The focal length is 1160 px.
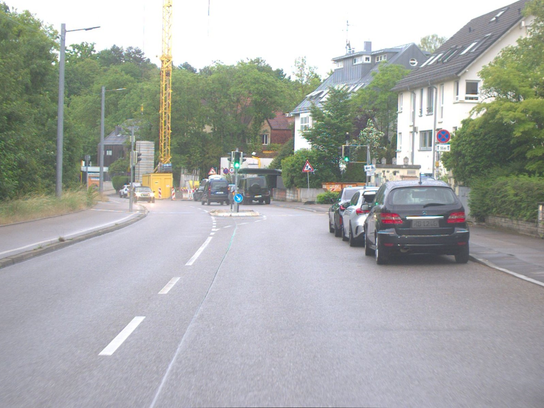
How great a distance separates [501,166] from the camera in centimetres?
3802

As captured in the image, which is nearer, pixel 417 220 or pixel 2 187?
pixel 417 220

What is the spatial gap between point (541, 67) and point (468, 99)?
105 ft

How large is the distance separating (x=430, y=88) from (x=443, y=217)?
57547mm

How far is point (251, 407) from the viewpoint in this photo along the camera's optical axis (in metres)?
8.22

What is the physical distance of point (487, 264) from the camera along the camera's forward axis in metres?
22.3

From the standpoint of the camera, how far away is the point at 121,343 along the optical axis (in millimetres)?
11459

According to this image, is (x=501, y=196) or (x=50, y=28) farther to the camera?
(x=50, y=28)

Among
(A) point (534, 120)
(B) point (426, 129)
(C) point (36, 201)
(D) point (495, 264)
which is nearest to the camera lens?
(D) point (495, 264)

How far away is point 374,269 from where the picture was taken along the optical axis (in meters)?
20.9

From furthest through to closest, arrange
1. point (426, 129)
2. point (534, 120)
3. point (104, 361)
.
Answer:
1. point (426, 129)
2. point (534, 120)
3. point (104, 361)

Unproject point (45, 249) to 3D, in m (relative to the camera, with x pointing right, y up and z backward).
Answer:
(-5.08, -1.01, -26.13)

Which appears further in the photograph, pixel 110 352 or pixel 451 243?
pixel 451 243

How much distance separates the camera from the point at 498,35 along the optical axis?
7112 centimetres

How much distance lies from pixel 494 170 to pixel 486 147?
2.64ft

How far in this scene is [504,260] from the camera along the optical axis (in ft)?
72.6

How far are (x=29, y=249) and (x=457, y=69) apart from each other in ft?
165

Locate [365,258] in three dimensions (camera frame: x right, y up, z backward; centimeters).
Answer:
(197, -115, -2446)

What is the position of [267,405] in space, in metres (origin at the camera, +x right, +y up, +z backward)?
(-0.03, -1.41, -8.22)

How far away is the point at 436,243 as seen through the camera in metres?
21.7

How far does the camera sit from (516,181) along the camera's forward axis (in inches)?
1331

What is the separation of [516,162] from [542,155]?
3.31 meters

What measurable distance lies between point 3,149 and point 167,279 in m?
28.7
